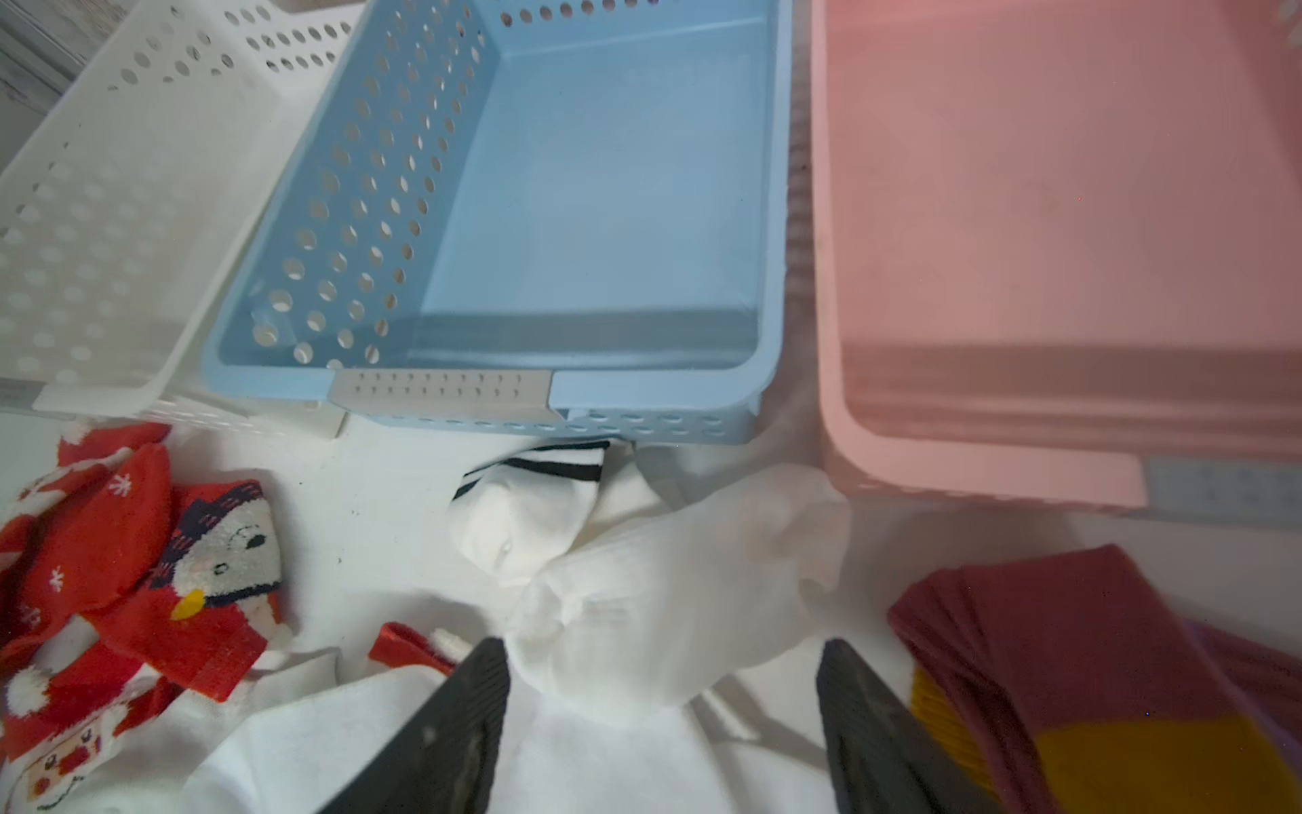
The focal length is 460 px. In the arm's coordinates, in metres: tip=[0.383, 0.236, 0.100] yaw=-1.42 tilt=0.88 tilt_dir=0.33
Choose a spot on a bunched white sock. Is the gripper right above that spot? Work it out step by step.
Bunched white sock: at (669, 585)
Where the gripper would land: (694, 647)
Gap right in the image ≈ -0.007 m
Gap up in the image ≈ 0.017 m
Image right, in the arm's axes = (cos(yaw), sin(yaw)) = (cos(-1.42), sin(-1.42)) = (0.150, -0.989)
Image up, in the arm's axes = (-sin(yaw), cos(yaw)) = (0.989, 0.150)
Move = gap right × image right + gap up × image up = -0.007 × (0.150, -0.989) + 0.017 × (0.989, 0.150) = (0.016, 0.009) m
Target = tip + move = (0.383, 0.236) + (0.016, 0.009) = (0.399, 0.245) m
Distance to move = √(0.016² + 0.009²) = 0.018 m
Lined up (within 0.02 m)? 0.018 < 0.02, so yes
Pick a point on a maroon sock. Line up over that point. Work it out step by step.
Maroon sock: at (1098, 635)
Where the gripper would land: (694, 647)
Gap right in the image ≈ 0.108 m
Gap up in the image ≈ 0.005 m
Image right, in the arm's axes = (cos(yaw), sin(yaw)) = (cos(-1.42), sin(-1.42)) = (0.150, -0.989)
Image up, in the arm's axes = (-sin(yaw), cos(yaw)) = (0.989, 0.150)
Move = gap right × image right + gap up × image up = 0.108 × (0.150, -0.989) + 0.005 × (0.989, 0.150) = (0.021, -0.106) m
Target = tip + move = (0.383, 0.236) + (0.021, -0.106) = (0.404, 0.130) m
Distance to move = √(0.021² + (-0.106)²) = 0.108 m
Lined up before the move (within 0.02 m)? 0.108 ≥ 0.02, so no
